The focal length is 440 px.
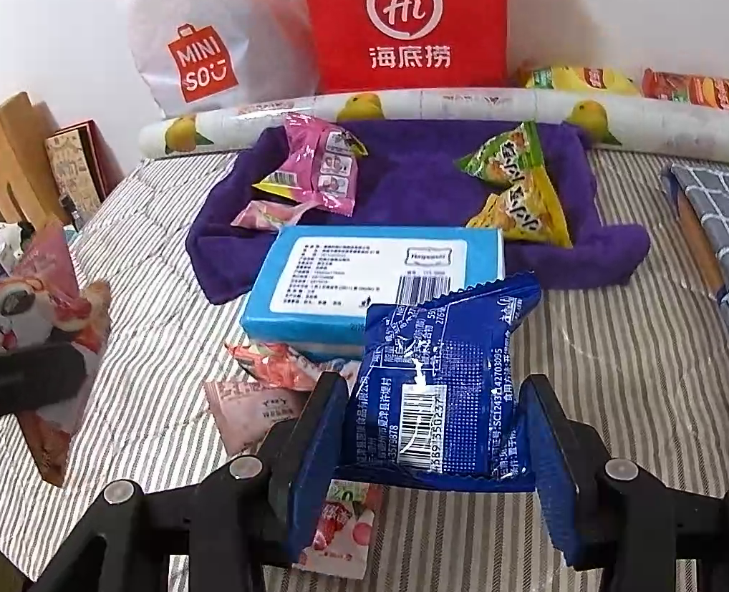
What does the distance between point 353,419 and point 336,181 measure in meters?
0.31

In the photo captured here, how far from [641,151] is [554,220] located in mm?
225

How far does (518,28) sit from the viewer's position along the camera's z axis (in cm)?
48.6

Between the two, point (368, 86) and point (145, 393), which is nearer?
point (145, 393)

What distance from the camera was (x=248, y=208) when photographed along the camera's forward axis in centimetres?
38.7

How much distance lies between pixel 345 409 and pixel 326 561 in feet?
0.48

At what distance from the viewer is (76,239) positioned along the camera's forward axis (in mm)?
475

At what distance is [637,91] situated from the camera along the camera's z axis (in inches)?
17.65

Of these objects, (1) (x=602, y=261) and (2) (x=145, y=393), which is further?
(2) (x=145, y=393)

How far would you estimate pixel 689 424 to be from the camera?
0.702 ft

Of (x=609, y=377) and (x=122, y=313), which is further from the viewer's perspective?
(x=122, y=313)

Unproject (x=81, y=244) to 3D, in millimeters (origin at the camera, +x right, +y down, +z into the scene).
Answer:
(-357, -57, 465)

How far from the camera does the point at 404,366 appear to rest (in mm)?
115

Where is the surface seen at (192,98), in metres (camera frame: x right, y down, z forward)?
(-0.235, -0.252, 0.508)

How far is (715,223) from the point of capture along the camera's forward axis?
0.27 meters

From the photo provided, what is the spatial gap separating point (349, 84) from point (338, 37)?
63 mm

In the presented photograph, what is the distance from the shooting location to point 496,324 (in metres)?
0.11
